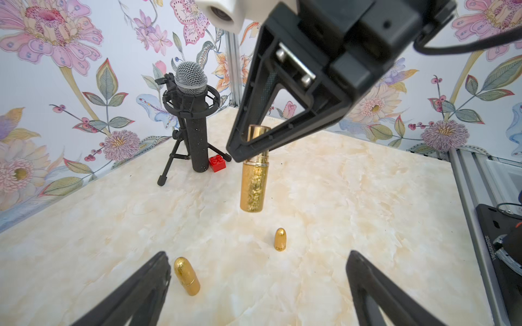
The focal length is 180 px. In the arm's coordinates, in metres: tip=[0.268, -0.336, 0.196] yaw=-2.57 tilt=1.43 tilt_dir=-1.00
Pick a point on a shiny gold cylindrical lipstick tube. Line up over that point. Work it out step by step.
Shiny gold cylindrical lipstick tube: pixel (256, 164)
Where the gripper would land: below the picture
Error right in the picture ≈ -0.001 m
Error up in the picture ≈ 0.047 m
Picture right, in the arm's axes = (cos(yaw), sin(yaw)) = (cos(-2.57), sin(-2.57)) = (-0.841, -0.541)
Picture up, in the arm's axes = (-sin(yaw), cos(yaw)) = (0.541, -0.841)
Move = error right × picture right + error up × picture up = -0.001 × (-0.841, -0.541) + 0.047 × (0.541, -0.841) = (0.026, -0.039) m
New position = tip + move = (0.268, -0.336) + (0.026, -0.039) = (0.294, -0.375) m
Length of the move = √(0.026² + (-0.039)²) = 0.047 m
Lined up before moving (within 0.02 m)? 0.047 ≥ 0.02, so no
